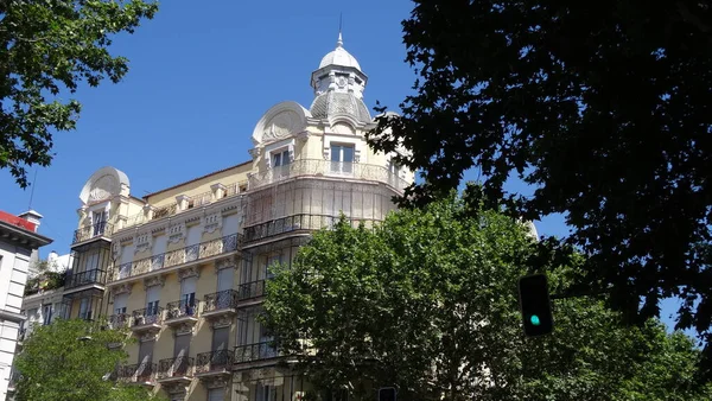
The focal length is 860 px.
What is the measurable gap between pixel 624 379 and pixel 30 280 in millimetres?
37996

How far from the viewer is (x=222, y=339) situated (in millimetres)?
40906

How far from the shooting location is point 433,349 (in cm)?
2930

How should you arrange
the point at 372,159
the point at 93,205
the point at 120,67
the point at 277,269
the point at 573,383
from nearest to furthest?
the point at 120,67 → the point at 573,383 → the point at 277,269 → the point at 372,159 → the point at 93,205

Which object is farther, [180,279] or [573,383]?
[180,279]

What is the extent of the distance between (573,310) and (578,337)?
0.94 m

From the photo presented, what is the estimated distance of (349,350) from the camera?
30.2 meters

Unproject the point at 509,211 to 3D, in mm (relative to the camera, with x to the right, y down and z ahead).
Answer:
(2670, 196, 14891)

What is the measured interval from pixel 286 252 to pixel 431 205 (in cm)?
1021

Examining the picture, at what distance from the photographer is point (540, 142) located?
43.1 ft

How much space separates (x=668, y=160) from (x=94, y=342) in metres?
29.9

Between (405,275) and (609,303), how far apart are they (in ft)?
49.5

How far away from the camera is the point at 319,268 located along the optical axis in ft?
103

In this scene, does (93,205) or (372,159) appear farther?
(93,205)

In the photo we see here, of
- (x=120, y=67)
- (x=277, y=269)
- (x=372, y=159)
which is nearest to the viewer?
(x=120, y=67)

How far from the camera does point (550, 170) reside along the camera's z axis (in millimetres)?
13039

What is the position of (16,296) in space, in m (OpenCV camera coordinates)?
(-13.09, 3.68, 33.00)

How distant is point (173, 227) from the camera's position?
150 feet

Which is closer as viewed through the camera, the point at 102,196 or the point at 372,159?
the point at 372,159

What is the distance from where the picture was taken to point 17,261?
33500mm

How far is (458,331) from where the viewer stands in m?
29.1

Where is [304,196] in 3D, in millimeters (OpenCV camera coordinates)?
(-2417, -194, 40125)

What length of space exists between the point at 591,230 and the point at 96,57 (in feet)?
34.1
